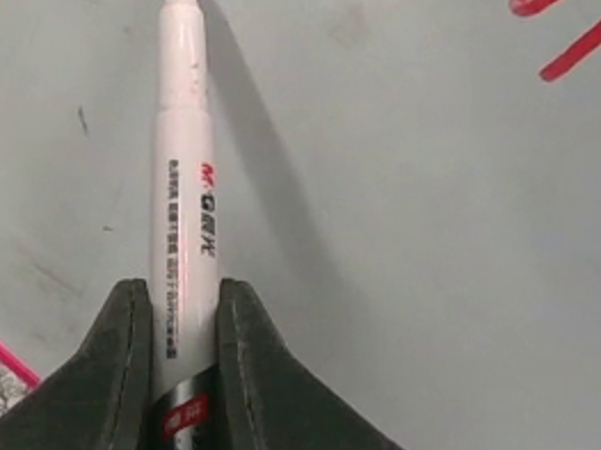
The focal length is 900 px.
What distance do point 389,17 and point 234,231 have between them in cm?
6.0

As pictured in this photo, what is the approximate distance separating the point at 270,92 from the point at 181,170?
0.113 ft

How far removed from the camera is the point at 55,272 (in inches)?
8.90

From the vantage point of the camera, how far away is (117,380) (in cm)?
10.0

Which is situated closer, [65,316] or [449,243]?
[449,243]

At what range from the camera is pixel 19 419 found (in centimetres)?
8.8

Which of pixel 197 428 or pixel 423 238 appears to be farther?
pixel 423 238

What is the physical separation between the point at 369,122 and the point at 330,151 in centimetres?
1.1

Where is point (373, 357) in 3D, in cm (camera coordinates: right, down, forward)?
(1.4, 2.7, 18.5)

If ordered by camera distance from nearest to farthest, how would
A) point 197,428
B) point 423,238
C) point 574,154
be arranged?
point 197,428 → point 574,154 → point 423,238

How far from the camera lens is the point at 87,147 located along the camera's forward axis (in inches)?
7.65

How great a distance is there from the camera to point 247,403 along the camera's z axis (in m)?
0.10

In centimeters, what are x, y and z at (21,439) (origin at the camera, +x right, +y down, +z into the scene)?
(-2.6, 2.0, 8.3)

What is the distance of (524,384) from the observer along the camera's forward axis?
0.17 metres

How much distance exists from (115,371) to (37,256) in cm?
13.3

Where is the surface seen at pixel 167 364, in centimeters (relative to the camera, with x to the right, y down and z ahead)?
(-1.8, 1.9, 12.0)

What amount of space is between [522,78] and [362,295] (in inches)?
2.22

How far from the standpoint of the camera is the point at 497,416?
0.18 meters

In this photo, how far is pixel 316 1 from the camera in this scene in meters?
0.15

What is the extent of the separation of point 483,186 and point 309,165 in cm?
3.2

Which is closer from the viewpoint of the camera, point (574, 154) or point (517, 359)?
point (574, 154)

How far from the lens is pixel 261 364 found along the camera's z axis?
0.350 feet

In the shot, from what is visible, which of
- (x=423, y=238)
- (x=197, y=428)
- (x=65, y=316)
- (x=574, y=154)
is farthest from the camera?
(x=65, y=316)
